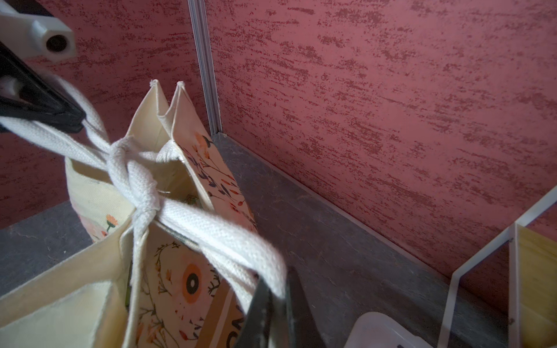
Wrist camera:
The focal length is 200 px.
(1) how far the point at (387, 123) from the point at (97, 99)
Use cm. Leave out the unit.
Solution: 67.5
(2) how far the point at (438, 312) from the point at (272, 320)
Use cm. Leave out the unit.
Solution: 44.8
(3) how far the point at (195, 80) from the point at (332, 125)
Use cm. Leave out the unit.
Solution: 49.4
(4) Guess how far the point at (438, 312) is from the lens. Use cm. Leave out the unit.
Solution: 35.1
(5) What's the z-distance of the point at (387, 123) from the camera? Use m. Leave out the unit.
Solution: 0.362
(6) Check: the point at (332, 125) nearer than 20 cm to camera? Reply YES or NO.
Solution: NO.
